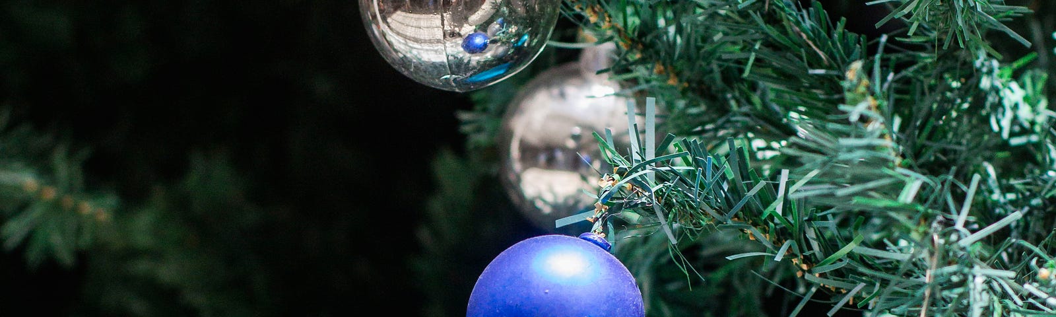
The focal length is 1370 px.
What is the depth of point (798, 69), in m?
0.362
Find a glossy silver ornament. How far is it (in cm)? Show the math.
Position in the image: (560, 140)
Edge pixels: (532, 222), (591, 49)
Apparent size = √((591 - 532)² + (222 - 49)²) = 183 px
True size ≈ 6.8 cm
Depth = focal length · true size / apparent size = 1370 · 6.8 / 183 = 50.9 cm
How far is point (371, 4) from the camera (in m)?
0.359
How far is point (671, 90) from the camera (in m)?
0.389
